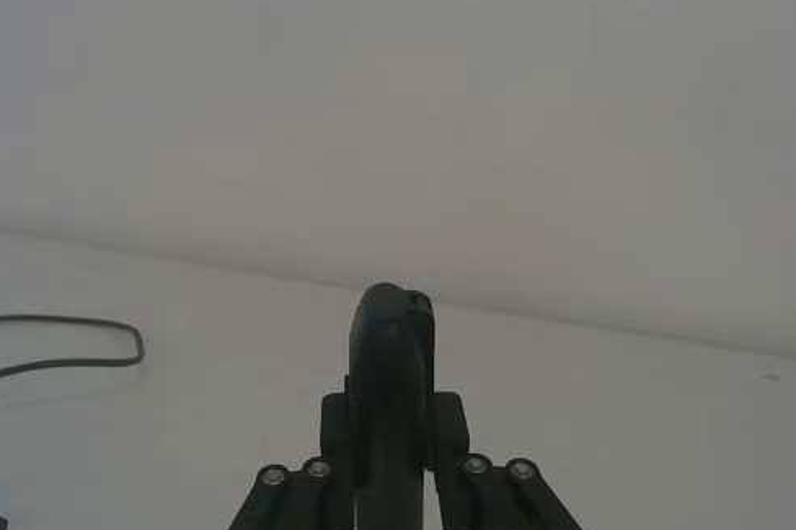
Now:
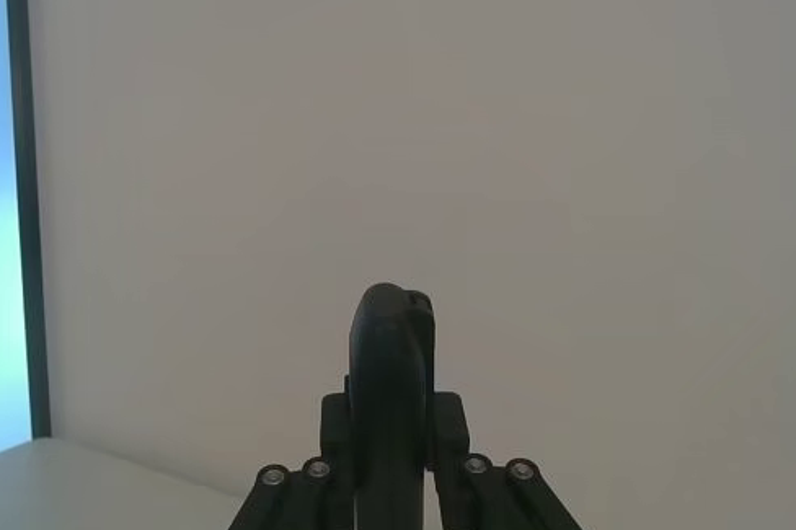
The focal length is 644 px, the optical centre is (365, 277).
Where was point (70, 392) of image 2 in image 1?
out of view
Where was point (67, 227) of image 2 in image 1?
out of view
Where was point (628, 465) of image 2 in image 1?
[540, 176]
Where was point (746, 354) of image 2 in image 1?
[660, 43]
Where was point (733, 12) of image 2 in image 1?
out of view
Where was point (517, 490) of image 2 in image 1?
on the gripper
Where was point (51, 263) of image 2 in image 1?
out of view
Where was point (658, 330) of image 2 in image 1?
[573, 24]
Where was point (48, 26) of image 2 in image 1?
out of view
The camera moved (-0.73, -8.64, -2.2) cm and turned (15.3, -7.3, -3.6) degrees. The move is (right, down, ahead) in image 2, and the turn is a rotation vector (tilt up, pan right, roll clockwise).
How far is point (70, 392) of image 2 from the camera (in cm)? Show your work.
Match in image 1: out of view, so can't triangulate
Depth by eye ~ 77.5 cm
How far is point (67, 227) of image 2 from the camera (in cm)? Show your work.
Match in image 1: out of view, so can't triangulate
Depth by eye ~ 73.4 cm
